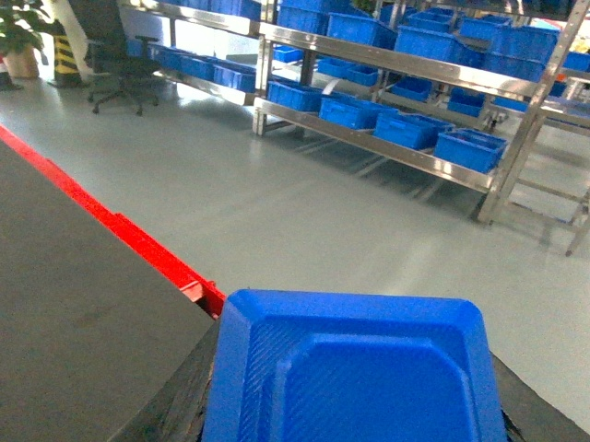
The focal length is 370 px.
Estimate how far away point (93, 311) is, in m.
0.444
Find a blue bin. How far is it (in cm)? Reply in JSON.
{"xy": [318, 367], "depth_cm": 6.2}
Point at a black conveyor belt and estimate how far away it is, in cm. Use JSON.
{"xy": [97, 331], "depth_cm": 42.1}
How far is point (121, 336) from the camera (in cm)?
41.9
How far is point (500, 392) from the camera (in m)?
0.067
